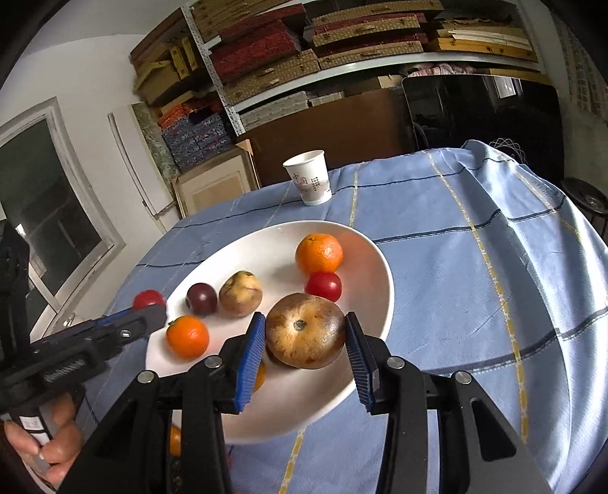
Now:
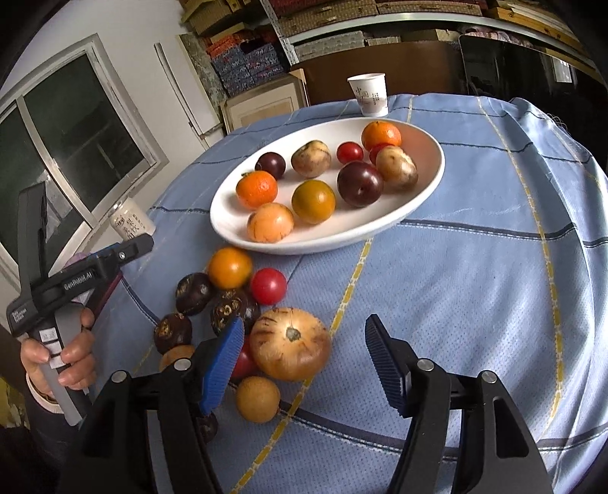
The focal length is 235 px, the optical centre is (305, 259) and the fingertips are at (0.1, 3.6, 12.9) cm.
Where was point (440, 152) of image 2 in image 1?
[387, 268]
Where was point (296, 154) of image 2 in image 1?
[223, 291]
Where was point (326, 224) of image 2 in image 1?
[256, 399]
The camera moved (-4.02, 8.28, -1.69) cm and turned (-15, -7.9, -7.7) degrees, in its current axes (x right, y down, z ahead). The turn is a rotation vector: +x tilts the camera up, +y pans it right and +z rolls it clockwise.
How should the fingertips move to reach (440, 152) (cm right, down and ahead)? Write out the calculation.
Same point in image 1: (387, 268)
Lens distortion: too large to triangulate
Estimated depth ≈ 17.6 cm
Right of the camera ≈ 12.7 cm
Down from the camera ≈ -10.0 cm
Offset = (right, down, depth) - fingertips = (12.7, -10.0, 17.6) - (0.1, 3.6, 12.9) = (12.6, -13.6, 4.7) cm
Would closing now pinch that exact spot? no
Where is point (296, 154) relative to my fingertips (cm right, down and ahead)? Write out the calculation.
Same point in image 1: (223, 291)
Lens distortion: too large to triangulate
Estimated depth ≈ 25.0 cm
Right of the camera ≈ -1.1 cm
Down from the camera ≈ -12.0 cm
Offset = (right, down, depth) - fingertips = (-1.1, -12.0, 25.0) - (0.1, 3.6, 12.9) = (-1.2, -15.6, 12.1) cm
Would closing now pinch that exact spot? no
